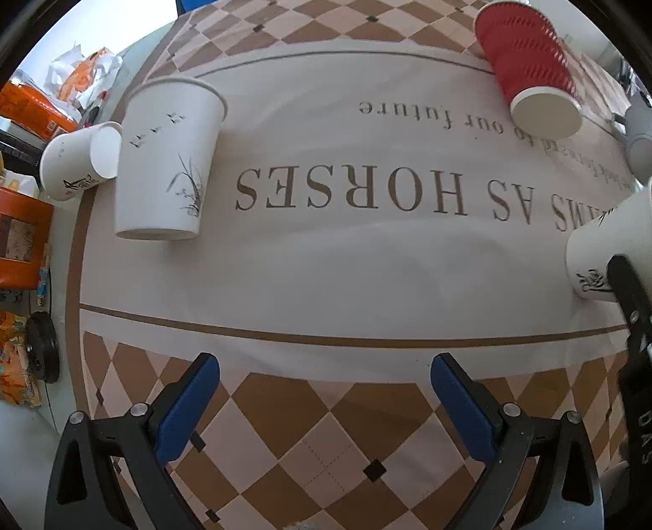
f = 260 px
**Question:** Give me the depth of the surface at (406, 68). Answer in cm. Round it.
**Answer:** Approx. 16 cm

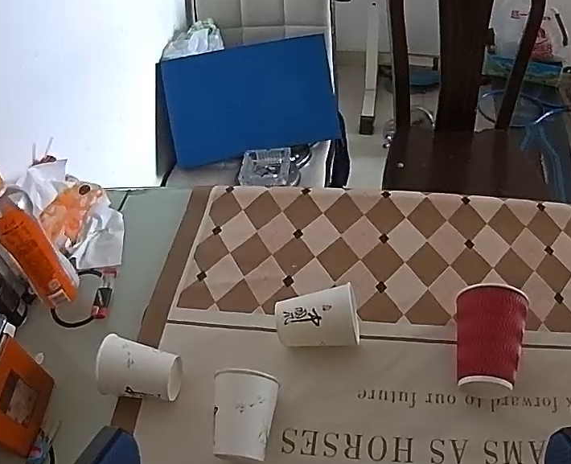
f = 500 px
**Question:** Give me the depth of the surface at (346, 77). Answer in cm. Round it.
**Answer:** Approx. 240 cm

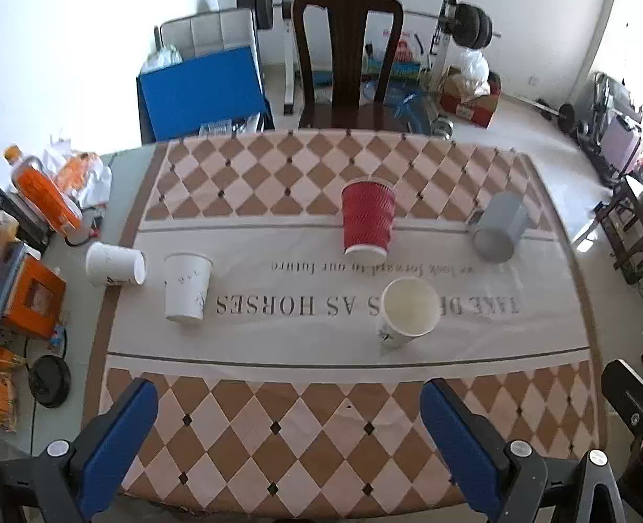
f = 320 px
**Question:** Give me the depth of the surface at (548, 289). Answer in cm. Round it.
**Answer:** Approx. 49 cm

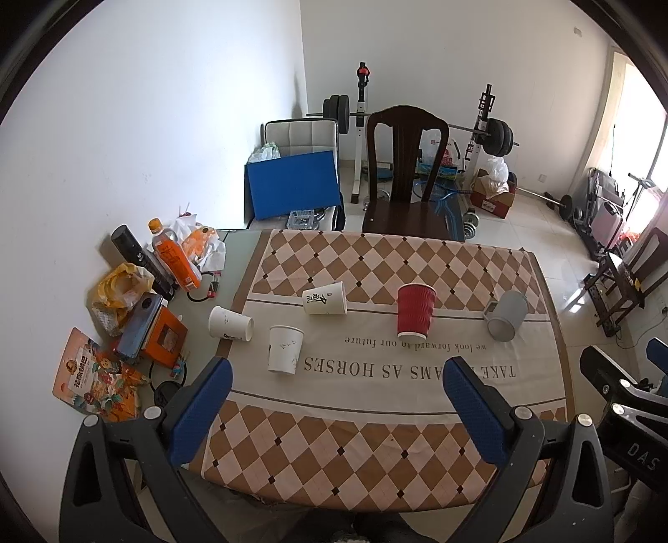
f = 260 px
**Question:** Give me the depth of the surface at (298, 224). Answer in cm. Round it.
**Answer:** Approx. 118 cm

